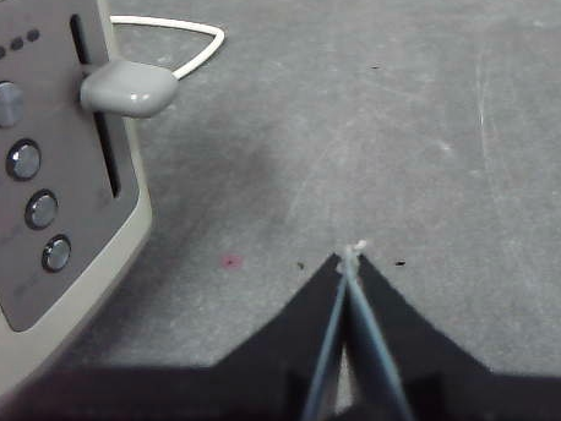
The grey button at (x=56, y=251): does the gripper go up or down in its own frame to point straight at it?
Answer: down
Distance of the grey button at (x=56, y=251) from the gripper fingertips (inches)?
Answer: 5.2
